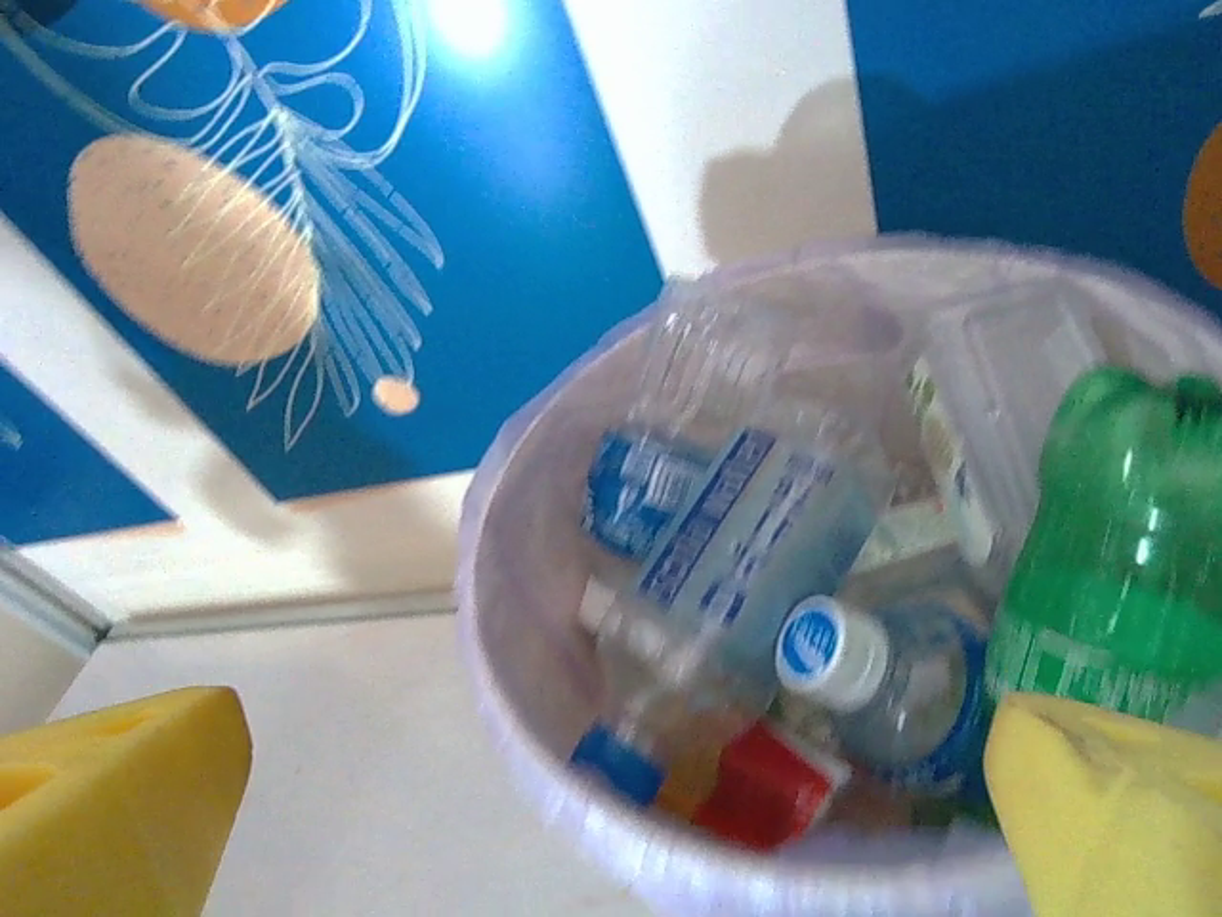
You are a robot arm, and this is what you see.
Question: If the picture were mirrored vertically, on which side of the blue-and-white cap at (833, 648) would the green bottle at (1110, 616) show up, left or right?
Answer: right

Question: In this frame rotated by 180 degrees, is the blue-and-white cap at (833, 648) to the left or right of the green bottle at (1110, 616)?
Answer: right

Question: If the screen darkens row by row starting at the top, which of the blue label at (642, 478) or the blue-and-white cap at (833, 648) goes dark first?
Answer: the blue label

